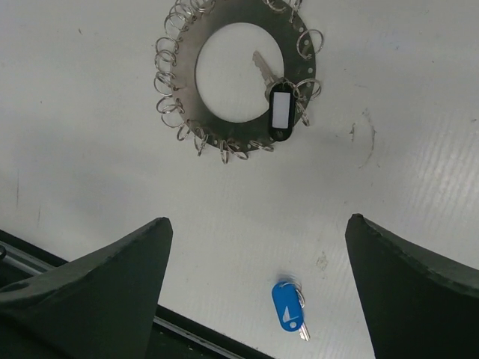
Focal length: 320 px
Question: Should the hand be moved left or right to match up with the blue-tagged key at (285, 292)? Reply in plain English.
Answer: The blue-tagged key at (285, 292) lies to the gripper's right.

Question: Along the approach direction, how far is the blue-tagged key at (285, 292) past the fingertips? Reply in plain English.
Answer: Looking down the gripper's axis, the fingertips are behind the blue-tagged key at (285, 292) by 3.0 centimetres.

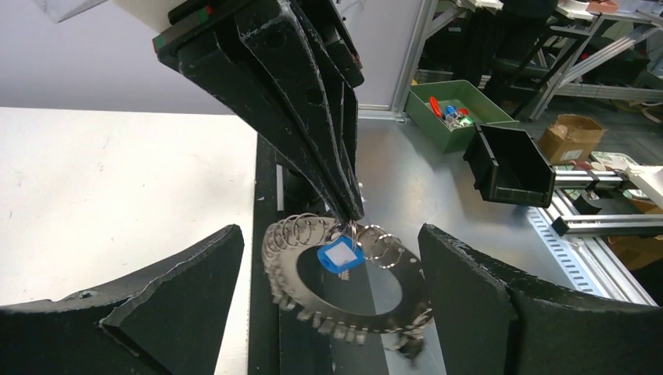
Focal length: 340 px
Question: Along the approach direction, how far is the blue key tag at (339, 259) past the fingertips? Reply in plain English.
Answer: Looking down the gripper's axis, the fingertips are behind the blue key tag at (339, 259) by 2.0 centimetres.

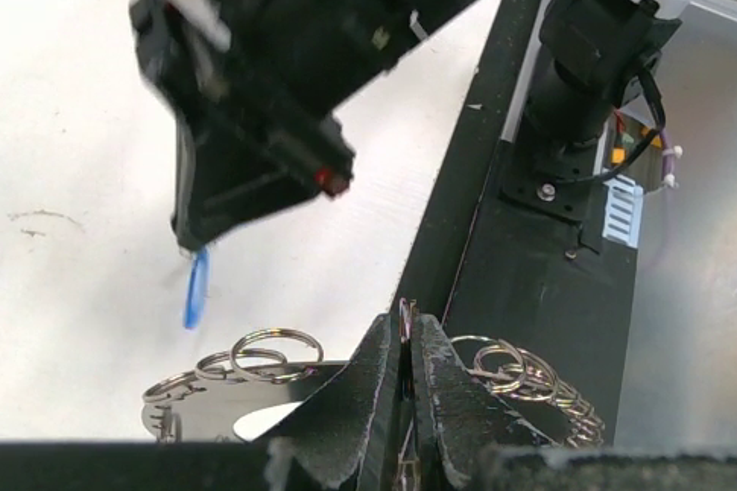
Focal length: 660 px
Question: Along the approach direction, how far is the dark strip at (435, 257) past the fingertips? Reply in plain English.
Answer: Looking down the gripper's axis, the fingertips are behind the dark strip at (435, 257) by 21.4 centimetres.

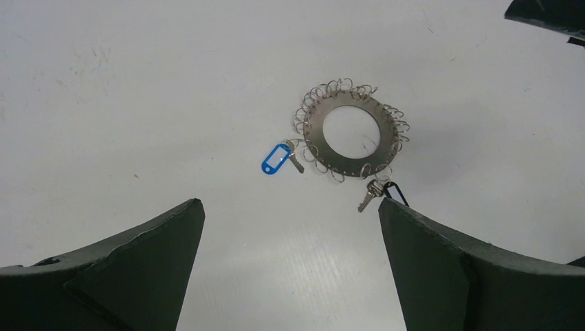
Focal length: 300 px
Question: Along the approach direction, how far is the blue key tag at (279, 155) past the fingertips? Reply in plain English.
Answer: Looking down the gripper's axis, the fingertips are behind the blue key tag at (279, 155) by 19.3 centimetres.

